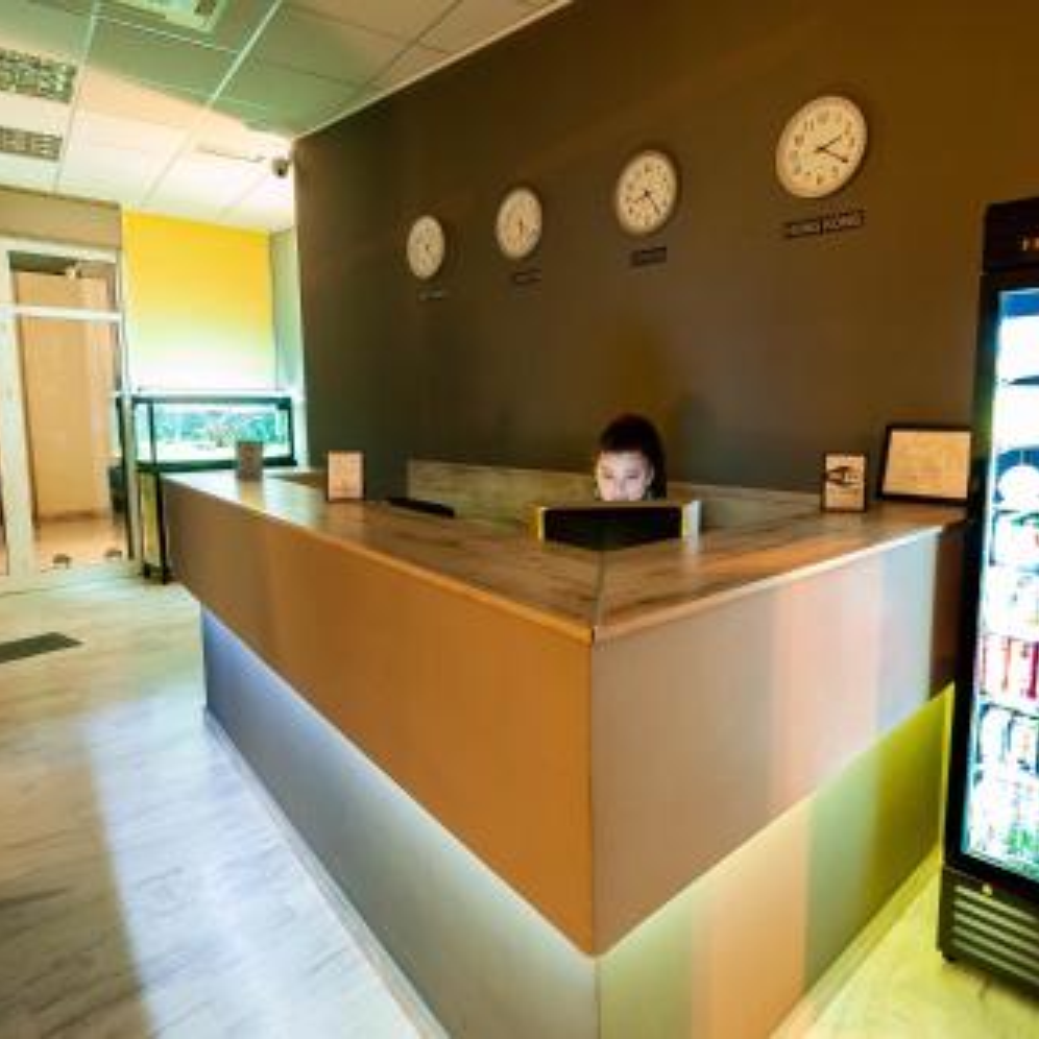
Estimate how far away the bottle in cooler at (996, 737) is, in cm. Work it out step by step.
Edge pixels: (995, 707), (991, 766)
True size ≈ 15.0 cm
Size in pixels = √((995 − 991)² + (766 − 707)²) = 59 px
Focal length ≈ 770 px
Depth = focal length × true size ÷ size in pixels = 770 × 15.0 ÷ 59 = 195.8 cm
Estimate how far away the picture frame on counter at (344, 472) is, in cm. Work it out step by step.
Edge pixels: (344, 450), (344, 501)
True size ≈ 15.9 cm
Size in pixels = 501 − 450 = 51 px
Depth = focal length × true size ÷ size in pixels = 770 × 15.9 ÷ 51 = 240.1 cm
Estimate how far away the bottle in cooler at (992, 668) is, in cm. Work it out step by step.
Edge pixels: (996, 634), (991, 694)
True size ≈ 15.0 cm
Size in pixels = √((996 − 991)² + (694 − 634)²) = 60 px
Depth = focal length × true size ÷ size in pixels = 770 × 15.0 ÷ 60 = 192.5 cm
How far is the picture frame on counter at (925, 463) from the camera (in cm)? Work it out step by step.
Edge pixels: (881, 463), (970, 463)
True size ≈ 26.2 cm
Size in pixels = 970 − 881 = 89 px
Depth = focal length × true size ÷ size in pixels = 770 × 26.2 ÷ 89 = 226.7 cm
